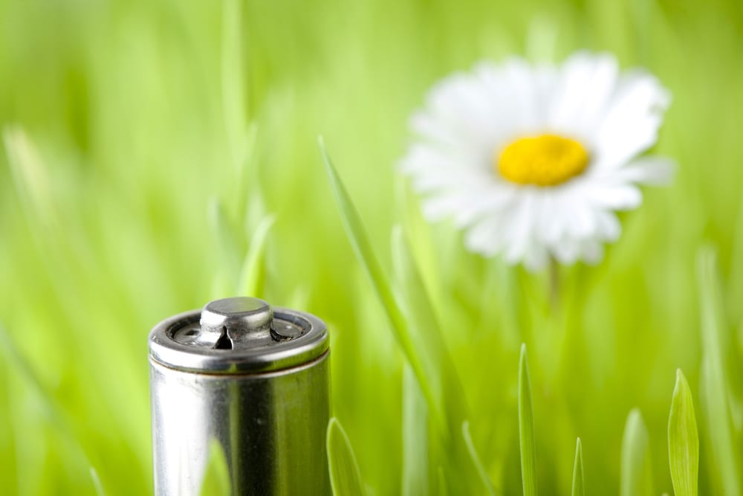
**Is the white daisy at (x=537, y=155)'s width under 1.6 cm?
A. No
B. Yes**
A.

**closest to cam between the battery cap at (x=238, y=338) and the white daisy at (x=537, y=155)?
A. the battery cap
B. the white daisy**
A.

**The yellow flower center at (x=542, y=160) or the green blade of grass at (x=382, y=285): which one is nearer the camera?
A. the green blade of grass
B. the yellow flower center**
A.

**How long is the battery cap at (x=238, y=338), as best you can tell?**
1.4 cm

